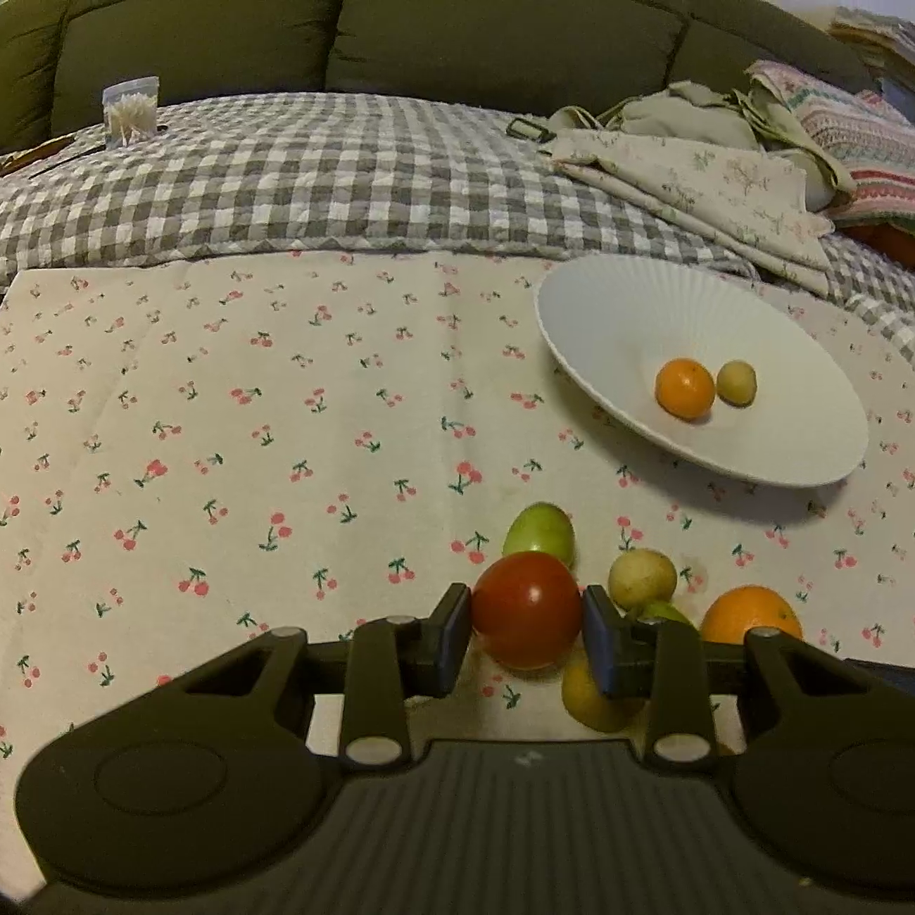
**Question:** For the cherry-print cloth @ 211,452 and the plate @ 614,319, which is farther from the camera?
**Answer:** The plate.

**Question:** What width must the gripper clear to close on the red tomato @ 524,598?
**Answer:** About 1.2 inches.

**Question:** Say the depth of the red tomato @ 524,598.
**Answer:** About 5.7 inches.

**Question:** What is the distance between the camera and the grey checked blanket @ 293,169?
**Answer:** About 13.2 inches.

